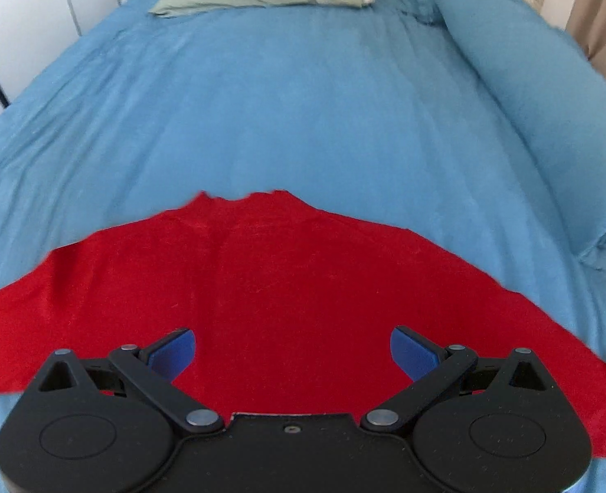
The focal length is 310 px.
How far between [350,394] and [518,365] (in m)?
0.166

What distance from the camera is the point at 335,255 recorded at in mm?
280

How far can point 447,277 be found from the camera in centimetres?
26.1

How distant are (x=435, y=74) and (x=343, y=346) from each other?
21.56 inches

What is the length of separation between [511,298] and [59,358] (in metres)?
0.333

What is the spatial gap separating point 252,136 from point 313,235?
16.6cm

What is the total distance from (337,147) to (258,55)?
284mm

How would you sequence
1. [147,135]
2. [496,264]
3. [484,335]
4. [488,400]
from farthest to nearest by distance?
[147,135]
[496,264]
[484,335]
[488,400]

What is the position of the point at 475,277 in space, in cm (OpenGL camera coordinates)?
(16.4, -2.7, -25.8)

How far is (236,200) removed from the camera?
311mm

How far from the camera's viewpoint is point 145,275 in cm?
25.3

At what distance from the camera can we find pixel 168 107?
0.395 metres

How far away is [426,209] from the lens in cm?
33.0

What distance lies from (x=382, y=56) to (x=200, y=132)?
0.403 meters

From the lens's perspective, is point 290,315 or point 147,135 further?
point 147,135

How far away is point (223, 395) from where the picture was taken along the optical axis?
0.210 metres

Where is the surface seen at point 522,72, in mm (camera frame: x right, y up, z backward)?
(348, 282, -334)

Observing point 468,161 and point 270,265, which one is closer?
point 270,265

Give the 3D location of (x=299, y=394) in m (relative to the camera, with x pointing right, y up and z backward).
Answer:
(-0.003, -0.113, -0.217)

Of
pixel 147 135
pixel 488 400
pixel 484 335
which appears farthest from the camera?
pixel 147 135

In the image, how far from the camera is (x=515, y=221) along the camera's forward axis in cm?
33.0

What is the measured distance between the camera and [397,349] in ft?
0.425
